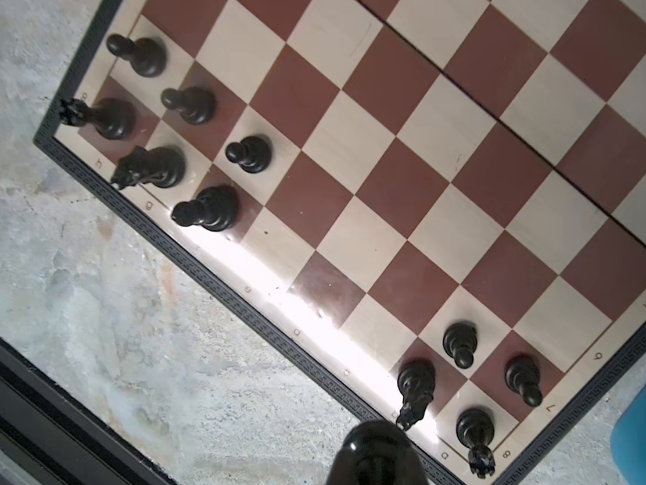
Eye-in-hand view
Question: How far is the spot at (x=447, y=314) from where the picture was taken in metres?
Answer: 0.177 m

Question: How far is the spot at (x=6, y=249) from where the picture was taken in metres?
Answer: 0.251 m

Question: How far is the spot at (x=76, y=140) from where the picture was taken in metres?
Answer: 0.210 m

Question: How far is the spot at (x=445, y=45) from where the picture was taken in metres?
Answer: 0.162 m

